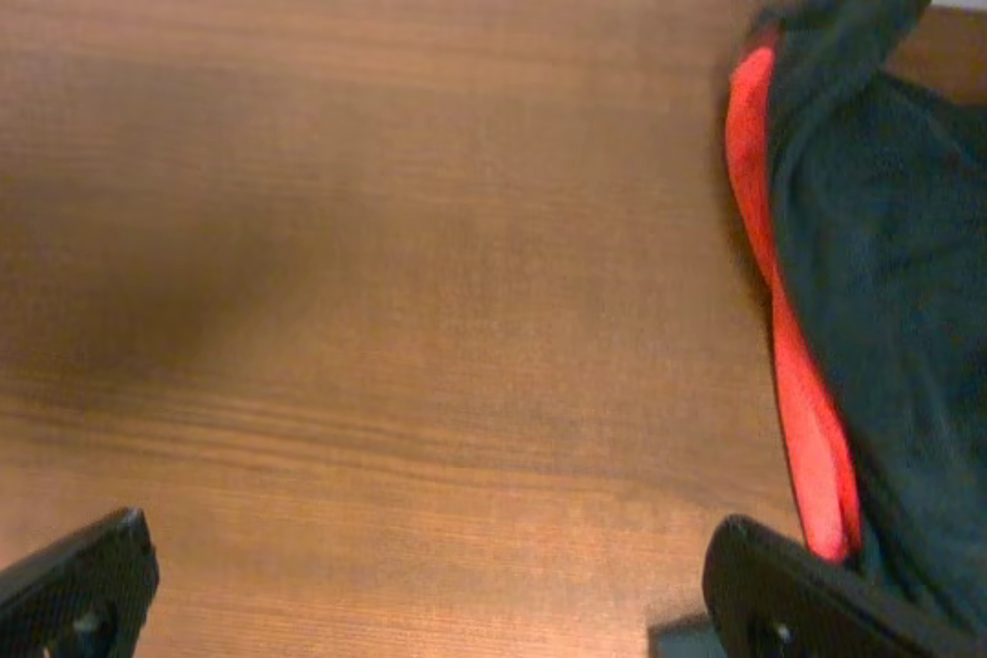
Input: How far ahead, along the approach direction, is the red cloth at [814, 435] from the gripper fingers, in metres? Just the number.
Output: 0.203
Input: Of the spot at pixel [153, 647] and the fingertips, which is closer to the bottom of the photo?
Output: the spot at pixel [153, 647]
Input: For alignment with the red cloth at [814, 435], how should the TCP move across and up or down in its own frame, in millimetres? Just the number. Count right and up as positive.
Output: +213, -120
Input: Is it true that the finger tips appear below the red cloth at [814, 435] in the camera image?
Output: yes
